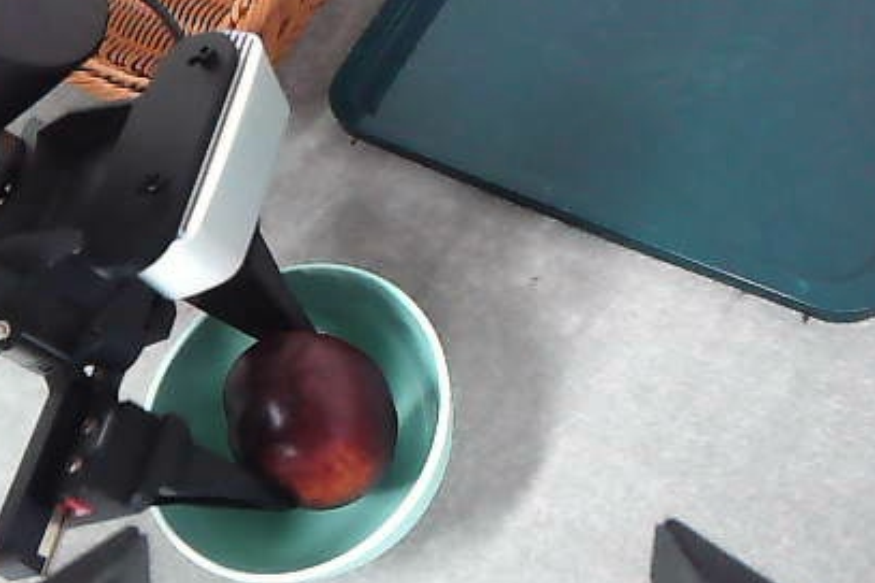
(1) Is the gripper going to be short of the teal bowl seen at [351, 304] even after moving 0.3 m in the direction it points? Reply YES or NO.
Solution: NO
(2) What left-right shift would put the TCP in line with the dark green tray seen at [762, 104]? Give it in m.
Solution: Right: 0.147 m
(3) Figure out whether the teal bowl seen at [351, 304] lies left or right of the hand.
Solution: Left
